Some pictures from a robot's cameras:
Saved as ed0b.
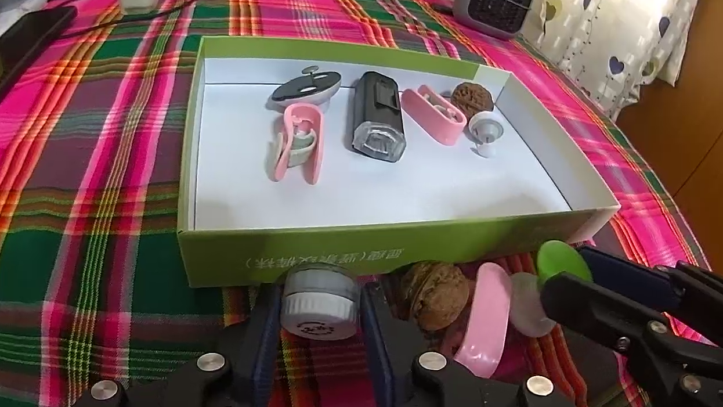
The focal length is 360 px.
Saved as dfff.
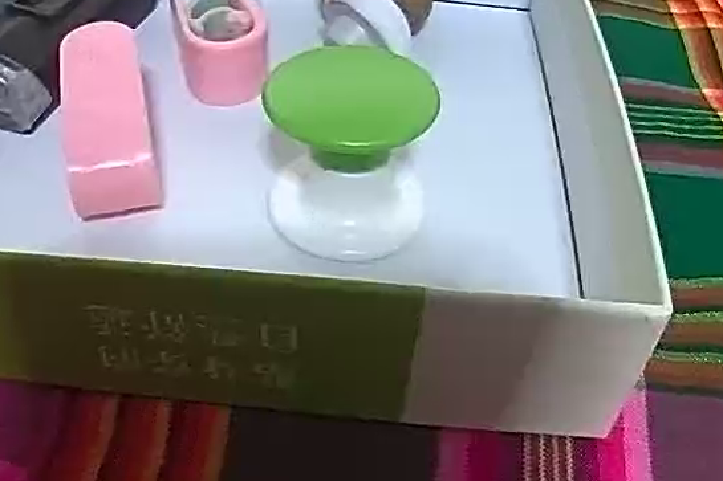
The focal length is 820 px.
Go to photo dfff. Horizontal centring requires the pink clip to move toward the right.
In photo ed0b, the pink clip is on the right.
